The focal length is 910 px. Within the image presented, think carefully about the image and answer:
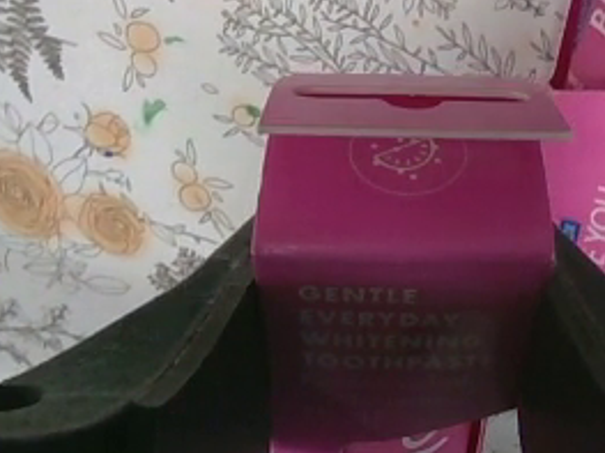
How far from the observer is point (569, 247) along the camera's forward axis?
0.12 meters

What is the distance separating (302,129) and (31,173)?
0.26 m

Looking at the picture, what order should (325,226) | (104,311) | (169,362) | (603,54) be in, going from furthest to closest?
(104,311) → (603,54) → (325,226) → (169,362)

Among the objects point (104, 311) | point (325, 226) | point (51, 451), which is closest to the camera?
point (51, 451)

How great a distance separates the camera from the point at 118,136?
1.088 feet

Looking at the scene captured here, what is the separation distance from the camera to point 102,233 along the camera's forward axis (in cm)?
36.0

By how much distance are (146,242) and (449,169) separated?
0.805ft

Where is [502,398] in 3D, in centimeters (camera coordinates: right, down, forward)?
(2.9, 2.5, 13.2)

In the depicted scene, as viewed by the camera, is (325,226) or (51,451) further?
(325,226)

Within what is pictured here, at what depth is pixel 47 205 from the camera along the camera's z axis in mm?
365

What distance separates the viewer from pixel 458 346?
12.4 cm

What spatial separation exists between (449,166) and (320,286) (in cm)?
2.4

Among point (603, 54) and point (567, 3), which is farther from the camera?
point (567, 3)

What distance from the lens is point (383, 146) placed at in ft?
0.41

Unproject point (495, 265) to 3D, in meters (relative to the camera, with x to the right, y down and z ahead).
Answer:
(0.024, 0.005, 0.113)

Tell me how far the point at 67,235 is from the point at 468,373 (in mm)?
267

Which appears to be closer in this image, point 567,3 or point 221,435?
point 221,435

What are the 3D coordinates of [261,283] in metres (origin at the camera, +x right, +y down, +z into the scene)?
(-0.005, 0.007, 0.114)

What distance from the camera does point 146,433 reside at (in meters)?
0.07

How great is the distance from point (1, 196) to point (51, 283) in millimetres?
42

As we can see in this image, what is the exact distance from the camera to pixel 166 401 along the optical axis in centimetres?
7.5

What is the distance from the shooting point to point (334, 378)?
5.15 inches

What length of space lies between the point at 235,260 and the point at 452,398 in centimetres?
3.9
